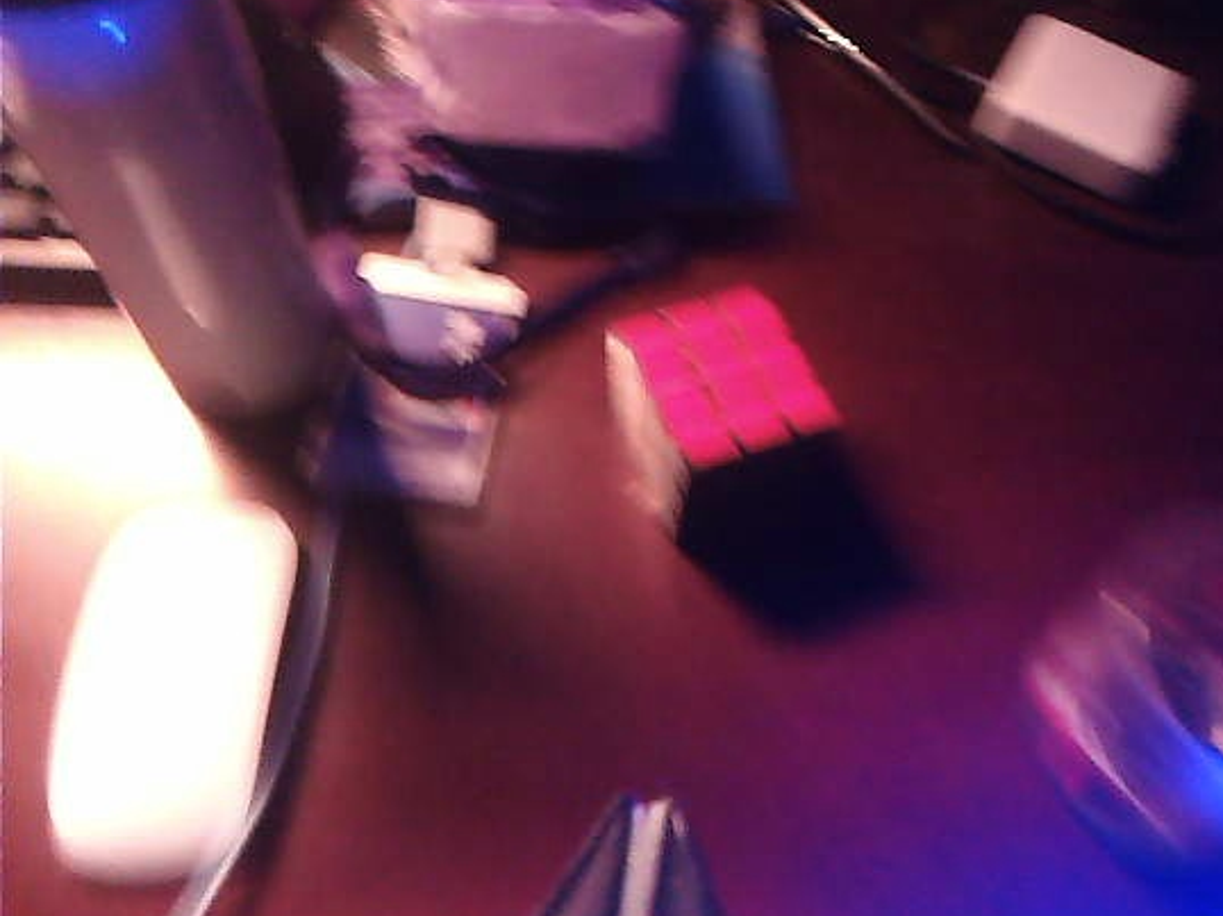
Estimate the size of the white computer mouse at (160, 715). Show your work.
True size ≈ 12.3 cm
Opposite edges: (128, 880), (203, 501)
Size in pixels = sqrt((203 - 128)^2 + (880 - 501)^2) = 386 px
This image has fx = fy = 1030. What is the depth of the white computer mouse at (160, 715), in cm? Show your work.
Depth = focal length * true size / size in pixels = 1030 * 12.3 / 386 = 32.8 cm
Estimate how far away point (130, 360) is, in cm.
39.4
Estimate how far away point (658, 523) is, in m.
0.38
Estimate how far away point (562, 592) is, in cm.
36.4
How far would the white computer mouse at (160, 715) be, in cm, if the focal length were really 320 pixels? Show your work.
Depth = focal length * true size / size in pixels = 320 * 12.3 / 386 = 10.2 cm
